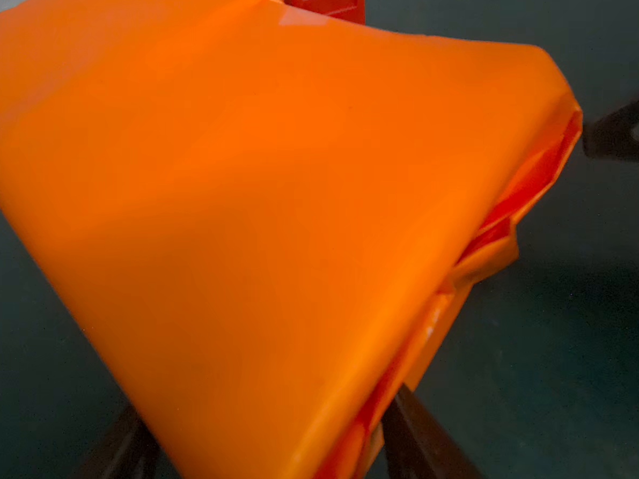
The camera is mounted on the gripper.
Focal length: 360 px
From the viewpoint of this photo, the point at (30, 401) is 5.1 inches away.
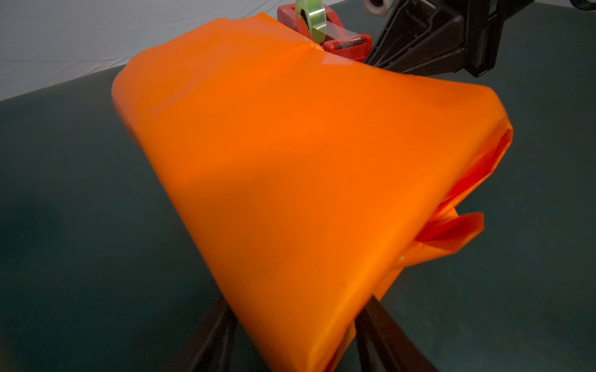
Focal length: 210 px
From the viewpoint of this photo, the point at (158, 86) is 4.7 inches away.
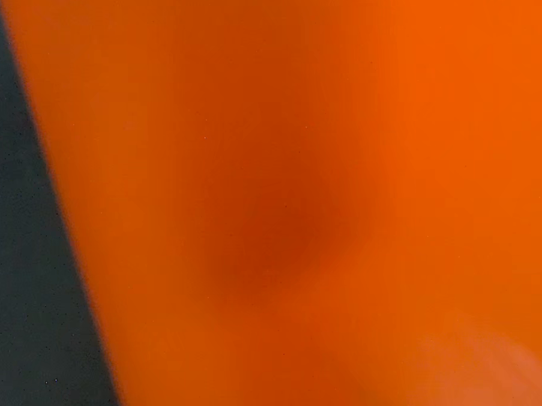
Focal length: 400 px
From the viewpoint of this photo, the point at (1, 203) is 3.6 inches away.
